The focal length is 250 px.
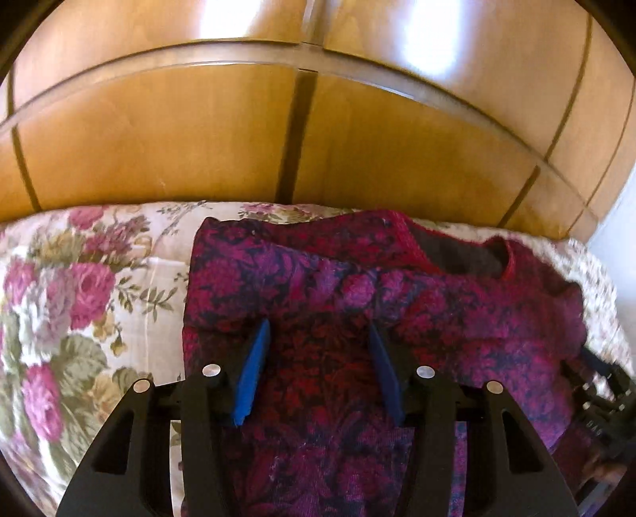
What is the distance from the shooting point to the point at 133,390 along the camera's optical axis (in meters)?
0.057

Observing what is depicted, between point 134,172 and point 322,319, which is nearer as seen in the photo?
point 322,319

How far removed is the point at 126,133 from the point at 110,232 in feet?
0.330

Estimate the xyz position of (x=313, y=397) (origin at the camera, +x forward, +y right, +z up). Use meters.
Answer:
(0.089, -0.001, -0.054)

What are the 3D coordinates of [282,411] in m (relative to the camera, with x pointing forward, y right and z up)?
(0.083, -0.014, -0.057)

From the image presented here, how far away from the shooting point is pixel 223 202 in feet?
0.742

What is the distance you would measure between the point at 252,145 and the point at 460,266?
0.675ft

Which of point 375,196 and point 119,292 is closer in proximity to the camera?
point 119,292

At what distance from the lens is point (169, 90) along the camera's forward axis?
0.145m

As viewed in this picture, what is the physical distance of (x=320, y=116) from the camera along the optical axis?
19.1cm

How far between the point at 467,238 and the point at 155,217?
0.356 metres

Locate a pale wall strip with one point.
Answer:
(616, 223)

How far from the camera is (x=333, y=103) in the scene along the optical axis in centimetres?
18.3

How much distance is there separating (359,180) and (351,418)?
0.736 feet

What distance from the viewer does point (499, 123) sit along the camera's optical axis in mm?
196

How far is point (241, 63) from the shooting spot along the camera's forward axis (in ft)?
0.474

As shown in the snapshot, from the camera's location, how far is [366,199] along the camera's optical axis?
0.267 meters

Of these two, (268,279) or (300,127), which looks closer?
(268,279)
